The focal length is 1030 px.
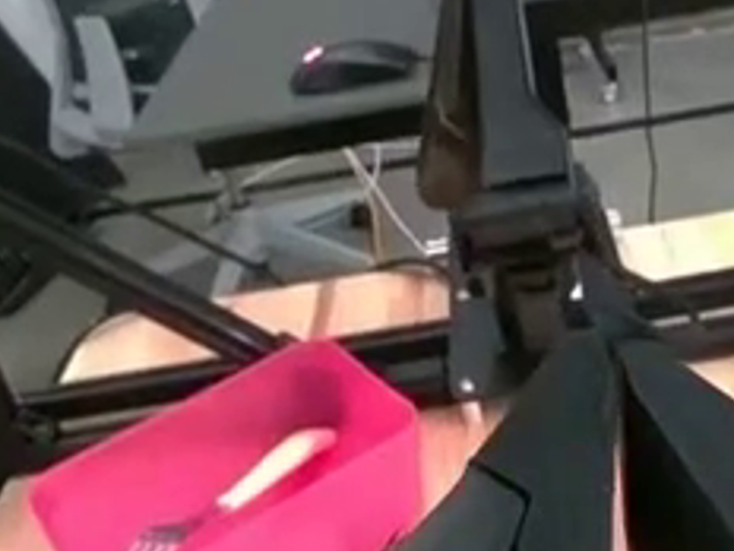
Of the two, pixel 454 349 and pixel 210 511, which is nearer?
pixel 210 511

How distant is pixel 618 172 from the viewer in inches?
108.32

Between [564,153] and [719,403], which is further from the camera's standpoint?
[564,153]

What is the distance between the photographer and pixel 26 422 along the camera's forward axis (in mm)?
721

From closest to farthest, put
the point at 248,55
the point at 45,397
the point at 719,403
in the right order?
1. the point at 719,403
2. the point at 45,397
3. the point at 248,55

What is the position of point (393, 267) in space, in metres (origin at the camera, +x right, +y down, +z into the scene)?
(0.025, -0.007, 0.845)

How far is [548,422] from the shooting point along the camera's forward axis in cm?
8.2

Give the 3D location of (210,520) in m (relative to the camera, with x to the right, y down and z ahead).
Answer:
(-0.076, 0.124, 0.551)

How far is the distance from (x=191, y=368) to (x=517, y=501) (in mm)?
686

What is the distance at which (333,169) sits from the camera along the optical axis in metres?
3.11

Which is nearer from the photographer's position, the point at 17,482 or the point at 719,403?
the point at 719,403

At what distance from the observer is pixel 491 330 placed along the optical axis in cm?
67.5

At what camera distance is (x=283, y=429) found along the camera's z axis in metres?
0.64

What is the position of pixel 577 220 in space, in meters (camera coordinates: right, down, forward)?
(0.129, -0.034, 0.610)

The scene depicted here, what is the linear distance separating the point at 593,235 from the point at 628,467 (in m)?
0.58

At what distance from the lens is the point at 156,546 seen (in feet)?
1.74

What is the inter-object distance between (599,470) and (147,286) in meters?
0.60

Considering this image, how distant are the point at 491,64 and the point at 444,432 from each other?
230mm

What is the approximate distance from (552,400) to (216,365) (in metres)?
0.66

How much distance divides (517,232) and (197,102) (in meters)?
0.58

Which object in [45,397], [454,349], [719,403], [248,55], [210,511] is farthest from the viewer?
[248,55]

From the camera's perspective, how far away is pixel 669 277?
724 mm

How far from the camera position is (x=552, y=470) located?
0.243ft
